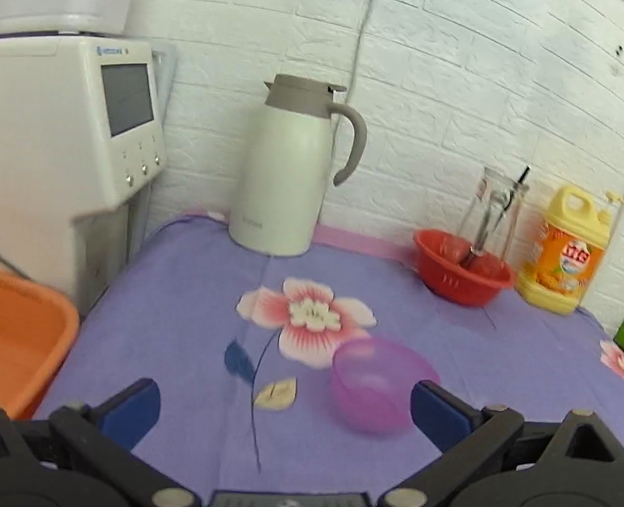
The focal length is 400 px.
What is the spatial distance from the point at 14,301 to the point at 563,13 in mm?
1042

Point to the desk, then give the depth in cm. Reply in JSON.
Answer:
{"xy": [183, 316], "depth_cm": 38.3}

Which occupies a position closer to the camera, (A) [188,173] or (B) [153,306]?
(B) [153,306]

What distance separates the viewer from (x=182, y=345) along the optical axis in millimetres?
345

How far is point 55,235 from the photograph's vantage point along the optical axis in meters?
0.440

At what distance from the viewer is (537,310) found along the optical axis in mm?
641

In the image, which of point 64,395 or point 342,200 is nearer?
point 64,395

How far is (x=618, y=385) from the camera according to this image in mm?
467

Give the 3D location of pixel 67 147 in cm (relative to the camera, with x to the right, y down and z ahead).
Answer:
(-28.4, -13.2, 39.1)

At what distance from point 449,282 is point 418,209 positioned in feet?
0.589

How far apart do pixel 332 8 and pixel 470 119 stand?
11.72 inches

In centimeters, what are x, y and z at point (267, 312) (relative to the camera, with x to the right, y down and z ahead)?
(-4.8, 6.4, 43.1)

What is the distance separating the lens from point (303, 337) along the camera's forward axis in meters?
0.404

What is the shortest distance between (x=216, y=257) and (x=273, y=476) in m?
0.326

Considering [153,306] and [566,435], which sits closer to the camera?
[566,435]

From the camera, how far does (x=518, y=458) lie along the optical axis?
3.22 inches

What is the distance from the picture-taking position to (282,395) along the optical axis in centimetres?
32.2

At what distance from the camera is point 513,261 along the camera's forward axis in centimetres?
73.9

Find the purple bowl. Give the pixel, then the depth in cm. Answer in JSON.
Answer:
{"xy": [377, 385], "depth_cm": 35.7}
